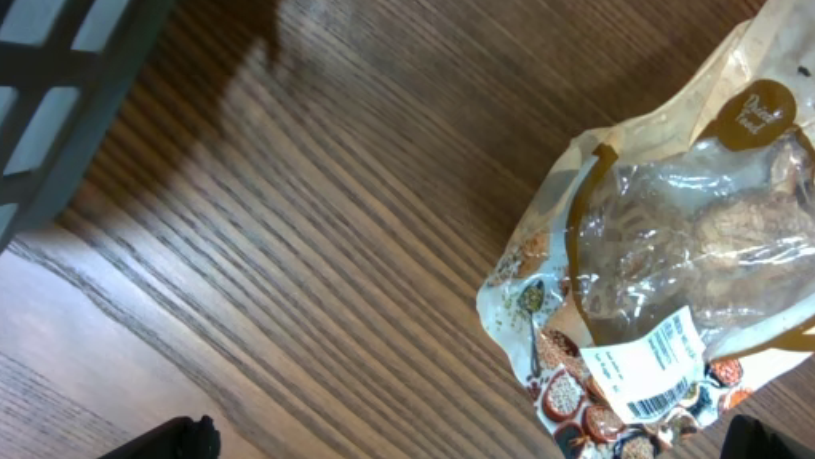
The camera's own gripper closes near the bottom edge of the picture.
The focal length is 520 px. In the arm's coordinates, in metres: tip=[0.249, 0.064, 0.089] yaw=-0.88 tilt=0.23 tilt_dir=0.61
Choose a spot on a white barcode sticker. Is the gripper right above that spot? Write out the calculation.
White barcode sticker: at (646, 370)
Going straight down, the gripper lands at: (459, 289)
Gap right in the picture ~ 0.064 m
Gap up in the picture ~ -0.021 m
Picture right, in the arm's axes = (cos(yaw), sin(yaw)) = (cos(-0.88), sin(-0.88)) = (0.637, -0.771)
Picture up, in the arm's axes = (-sin(yaw), cos(yaw)) = (0.771, 0.637)
Move = gap right * picture right + gap up * picture up = 0.064 * (0.637, -0.771) + (-0.021) * (0.771, 0.637) = (0.025, -0.063) m
New position = tip + move = (0.249, 0.064) + (0.025, -0.063) = (0.274, 0.001) m
Length of the move = sqrt(0.025**2 + (-0.063)**2) = 0.068 m
Lined up (within 0.02 m)? 0.068 >= 0.02, so no
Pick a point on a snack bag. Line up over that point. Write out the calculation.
Snack bag: at (739, 218)
Going straight down, the gripper lands at: (459, 289)
Gap right in the picture ~ 0.085 m
Gap up in the picture ~ 0.032 m
Picture right, in the arm's axes = (cos(yaw), sin(yaw)) = (cos(-0.88), sin(-0.88)) = (0.637, -0.771)
Picture up, in the arm's axes = (-sin(yaw), cos(yaw)) = (0.771, 0.637)
Move = gap right * picture right + gap up * picture up = 0.085 * (0.637, -0.771) + 0.032 * (0.771, 0.637) = (0.079, -0.045) m
New position = tip + move = (0.249, 0.064) + (0.079, -0.045) = (0.328, 0.019) m
Length of the move = sqrt(0.079**2 + (-0.045)**2) = 0.091 m
Lined up before moving (within 0.02 m)? 0.091 >= 0.02, so no
